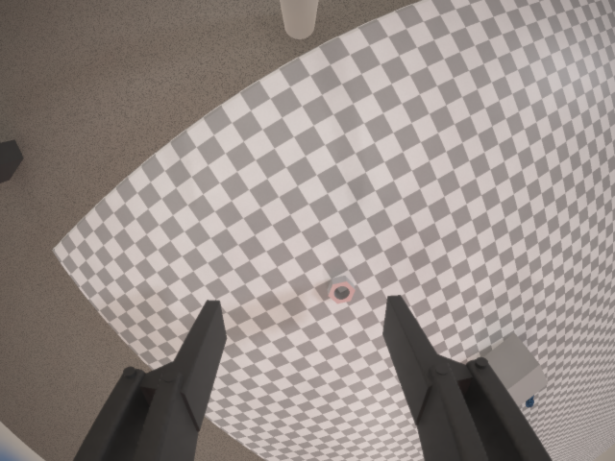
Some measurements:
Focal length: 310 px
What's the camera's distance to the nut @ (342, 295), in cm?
16.7 cm
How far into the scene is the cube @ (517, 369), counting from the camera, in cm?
16.5 cm
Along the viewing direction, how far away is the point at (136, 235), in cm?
15.5 cm
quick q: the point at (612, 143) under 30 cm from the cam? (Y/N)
Y
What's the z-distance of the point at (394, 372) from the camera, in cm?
19.5 cm
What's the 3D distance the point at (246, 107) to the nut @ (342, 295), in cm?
10.9 cm
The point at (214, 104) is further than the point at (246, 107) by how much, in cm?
74.0 cm
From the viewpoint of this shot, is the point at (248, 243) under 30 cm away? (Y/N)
Y
